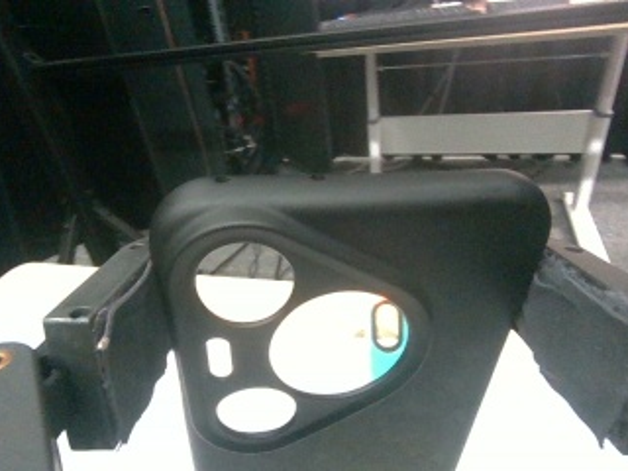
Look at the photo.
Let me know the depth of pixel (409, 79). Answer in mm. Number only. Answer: 1719
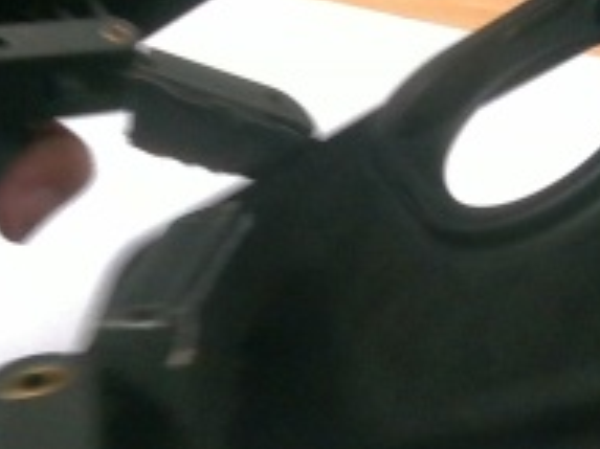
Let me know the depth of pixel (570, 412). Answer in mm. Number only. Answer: 76
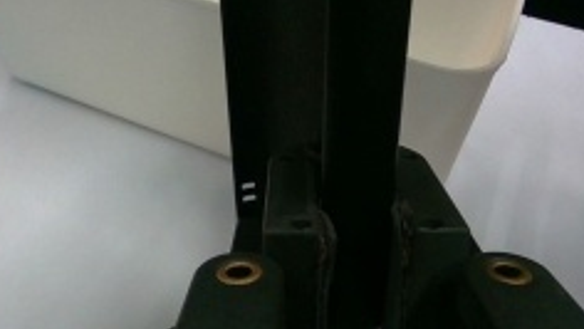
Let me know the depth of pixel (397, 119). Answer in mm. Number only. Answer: 75
